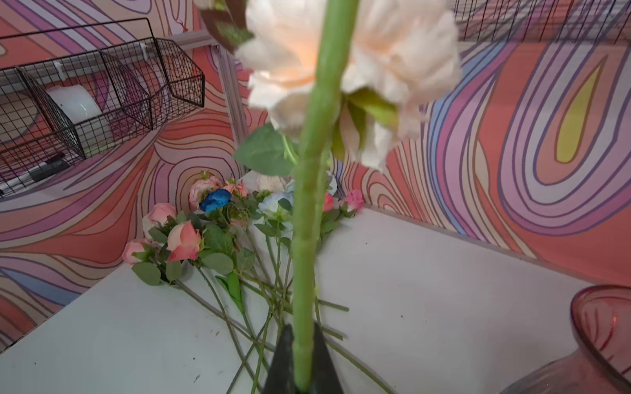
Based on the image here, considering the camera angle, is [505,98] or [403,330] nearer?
[403,330]

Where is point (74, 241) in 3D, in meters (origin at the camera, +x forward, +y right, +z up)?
(0.533, -0.521, -0.090)

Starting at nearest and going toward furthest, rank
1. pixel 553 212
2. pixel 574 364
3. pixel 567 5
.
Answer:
pixel 574 364
pixel 567 5
pixel 553 212

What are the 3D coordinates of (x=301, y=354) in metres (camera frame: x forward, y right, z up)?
(0.069, -0.004, -0.038)

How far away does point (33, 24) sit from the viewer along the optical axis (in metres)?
0.396

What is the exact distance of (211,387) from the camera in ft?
1.240

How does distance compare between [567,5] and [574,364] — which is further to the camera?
[567,5]

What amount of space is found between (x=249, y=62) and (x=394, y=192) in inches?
24.22

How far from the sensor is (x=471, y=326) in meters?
0.435

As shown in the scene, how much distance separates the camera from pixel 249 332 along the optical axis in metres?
0.434

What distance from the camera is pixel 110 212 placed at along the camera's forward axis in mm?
579

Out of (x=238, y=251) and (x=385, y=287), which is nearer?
(x=385, y=287)

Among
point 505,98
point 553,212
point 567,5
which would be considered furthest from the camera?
point 553,212

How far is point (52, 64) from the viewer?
41.0 centimetres

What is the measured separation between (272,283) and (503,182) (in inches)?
18.68

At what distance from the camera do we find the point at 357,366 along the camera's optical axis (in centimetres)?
39.1

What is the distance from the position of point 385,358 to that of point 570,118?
444 millimetres

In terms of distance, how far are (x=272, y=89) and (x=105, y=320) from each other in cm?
59.5

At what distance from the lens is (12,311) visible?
1.551 feet

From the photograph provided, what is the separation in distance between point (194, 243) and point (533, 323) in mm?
580

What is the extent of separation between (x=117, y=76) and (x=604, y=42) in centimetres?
79.6

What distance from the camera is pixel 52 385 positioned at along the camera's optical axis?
1.260 ft

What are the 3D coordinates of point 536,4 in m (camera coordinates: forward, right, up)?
(0.388, 0.309, 0.255)
